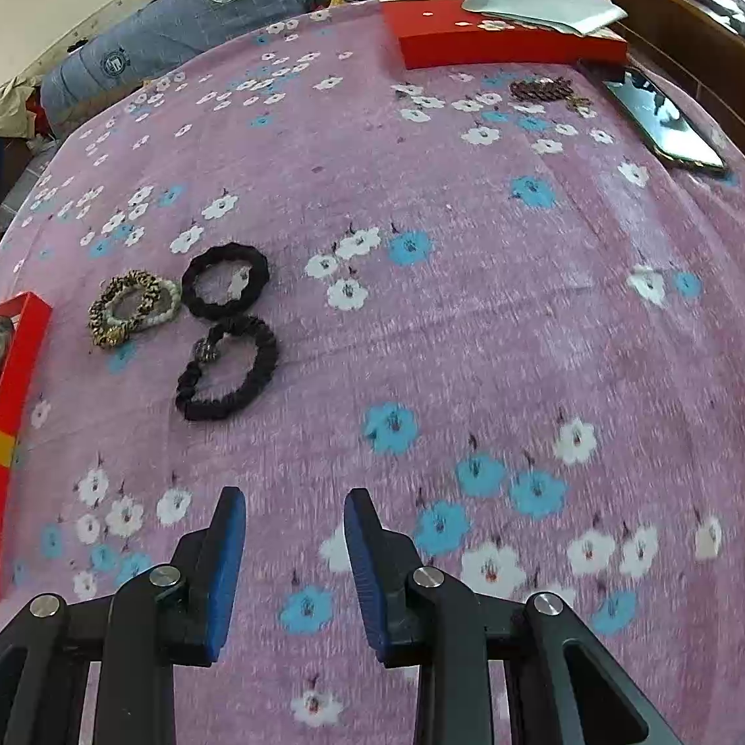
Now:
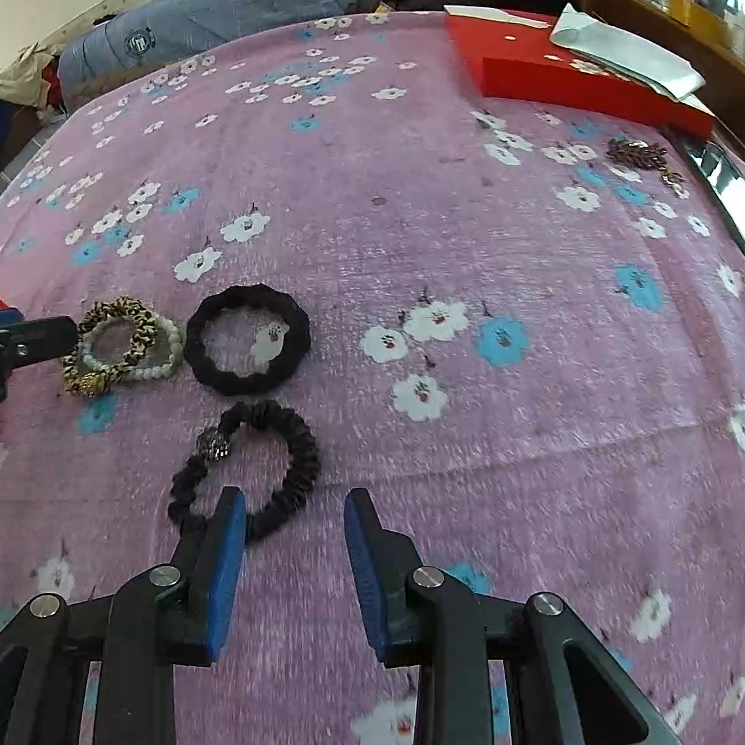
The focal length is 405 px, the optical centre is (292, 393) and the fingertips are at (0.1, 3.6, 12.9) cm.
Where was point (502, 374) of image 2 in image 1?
[409, 270]
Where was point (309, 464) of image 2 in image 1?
[270, 349]
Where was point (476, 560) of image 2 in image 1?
[399, 399]
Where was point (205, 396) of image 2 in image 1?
[199, 324]
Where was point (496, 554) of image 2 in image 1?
[415, 393]
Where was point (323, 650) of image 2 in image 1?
[292, 484]
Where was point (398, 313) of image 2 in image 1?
[331, 244]
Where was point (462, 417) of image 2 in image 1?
[379, 303]
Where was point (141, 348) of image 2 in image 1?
[150, 302]
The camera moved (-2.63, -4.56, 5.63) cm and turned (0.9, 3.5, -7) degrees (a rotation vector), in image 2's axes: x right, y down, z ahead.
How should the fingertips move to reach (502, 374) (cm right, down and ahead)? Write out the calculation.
Same point in image 1: (409, 270)
Lens distortion: too large to triangulate
Estimated depth ≈ 14.1 cm
Right of the camera ≈ 8.1 cm
Down from the camera ≈ -0.7 cm
Offset = (right, down, depth) - fingertips = (8.1, -0.7, 14.1) - (0.1, 3.6, 12.9) = (8.0, -4.3, 1.2) cm
Is that point where the fingertips would close? no
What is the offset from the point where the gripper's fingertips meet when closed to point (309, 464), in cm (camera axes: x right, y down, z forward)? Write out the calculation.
Same point in image 1: (270, 349)
Lens distortion: small
With the camera's turn undone = (270, 349) rotated by (-0.9, -3.5, 7) degrees = (250, 351)
Shift in y = 351 - 464 = -113 px
Pixels from centre = 351 - 393 = -42 px
Depth = (focal length · move down - pixels from centre · move ahead) / shift = (405 · (-4.56) - (-42) · 5.63) / (-113) = (-1846.8 - (-236.46)) / (-113) = -1610.34 / (-113) = 14.3 cm
Right of the camera = (x - centre x) · depth / focal length = (309 - 292) · 14.3 / 405 = 0.6 cm
Down from the camera = (y - centre y) · depth / focal length = (464 - 393) · 14.3 / 405 = 2.5 cm
Offset = (right, down, depth) - fingertips = (0.6, 2.5, 14.3) - (0.1, 3.6, 12.9) = (0.5, -1.1, 1.4) cm
Is that point where the fingertips would close? no
